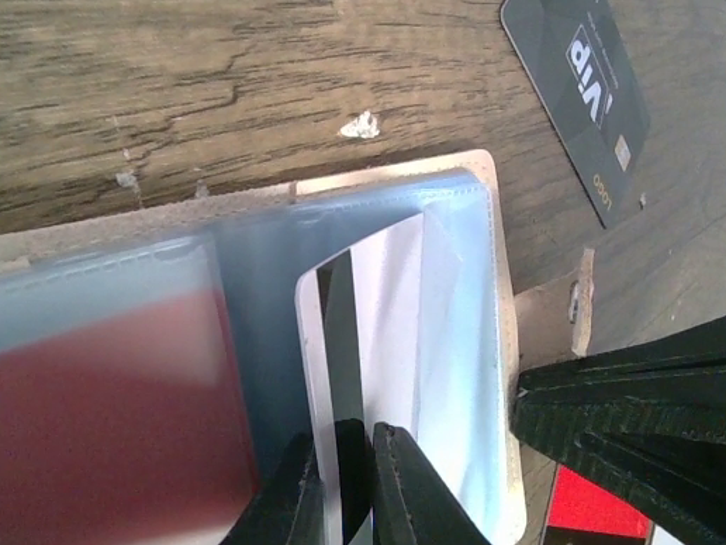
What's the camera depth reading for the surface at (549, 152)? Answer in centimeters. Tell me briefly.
It's roughly 15.8 centimeters from the lens.
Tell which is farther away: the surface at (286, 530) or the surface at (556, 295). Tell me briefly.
It's the surface at (556, 295).
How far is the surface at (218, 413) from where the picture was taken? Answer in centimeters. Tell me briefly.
Approximately 8.6 centimeters.
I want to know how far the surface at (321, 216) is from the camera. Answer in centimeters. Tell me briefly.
Close to 10.1 centimeters.
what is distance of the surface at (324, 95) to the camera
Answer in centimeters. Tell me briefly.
The depth is 10.2 centimeters.
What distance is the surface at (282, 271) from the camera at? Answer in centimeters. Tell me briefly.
I'd estimate 9.5 centimeters.
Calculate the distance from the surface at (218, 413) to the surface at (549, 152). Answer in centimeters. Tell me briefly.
It's about 11.9 centimeters.
